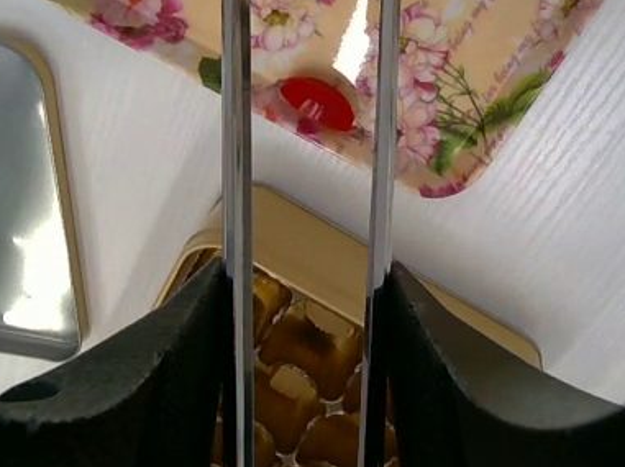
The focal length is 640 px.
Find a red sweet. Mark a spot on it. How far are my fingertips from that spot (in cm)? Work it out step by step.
Where the fingertips would meet: at (305, 270), depth: about 14.9 cm
Red sweet: at (317, 104), depth: about 26.7 cm
Forward = object depth - fingertip depth = 26.7 - 14.9 = 11.8 cm
Right of the fingertips: about 0.3 cm
Down from the fingertips: about -5.5 cm
Total distance = sqrt(forward^2 + right^2 + down^2) = sqrt(11.8^2 + 0.3^2 + (-5.5)^2) = 13.0 cm
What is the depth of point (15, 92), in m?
0.30
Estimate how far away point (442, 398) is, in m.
0.07
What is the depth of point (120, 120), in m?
0.30
